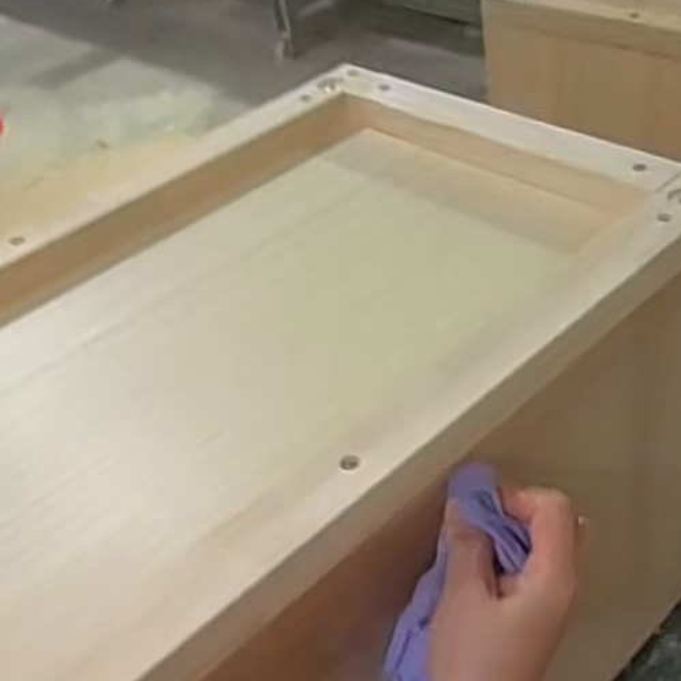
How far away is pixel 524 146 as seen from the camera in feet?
2.063

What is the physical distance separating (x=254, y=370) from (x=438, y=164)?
0.241m

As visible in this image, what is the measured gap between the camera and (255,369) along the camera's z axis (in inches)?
20.21

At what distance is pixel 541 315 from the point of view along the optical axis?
459 millimetres

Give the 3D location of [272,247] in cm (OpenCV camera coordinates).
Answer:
(-4.4, -6.1, 62.2)

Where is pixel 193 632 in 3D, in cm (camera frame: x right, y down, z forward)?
(-5.8, 11.6, 34.3)

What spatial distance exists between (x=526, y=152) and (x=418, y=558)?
326 mm

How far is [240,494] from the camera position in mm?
414

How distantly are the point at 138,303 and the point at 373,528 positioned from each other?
26.6 centimetres

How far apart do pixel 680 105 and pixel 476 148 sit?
30.5cm

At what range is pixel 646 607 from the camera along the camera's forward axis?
0.690m

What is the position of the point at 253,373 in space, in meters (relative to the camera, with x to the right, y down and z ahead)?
(-0.048, 0.020, 0.509)

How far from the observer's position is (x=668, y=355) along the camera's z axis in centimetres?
54.1

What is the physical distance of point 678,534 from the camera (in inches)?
26.96

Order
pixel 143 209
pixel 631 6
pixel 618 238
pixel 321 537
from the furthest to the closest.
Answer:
pixel 631 6 → pixel 143 209 → pixel 618 238 → pixel 321 537

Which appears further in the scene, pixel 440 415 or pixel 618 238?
pixel 618 238

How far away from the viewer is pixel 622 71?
86.3 cm

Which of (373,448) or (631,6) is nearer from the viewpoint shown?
(373,448)

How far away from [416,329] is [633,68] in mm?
497

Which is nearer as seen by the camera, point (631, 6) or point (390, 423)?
point (390, 423)

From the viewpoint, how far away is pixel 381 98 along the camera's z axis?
715mm

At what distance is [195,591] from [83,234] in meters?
0.339

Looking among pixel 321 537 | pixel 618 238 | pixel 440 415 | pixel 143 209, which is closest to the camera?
pixel 321 537
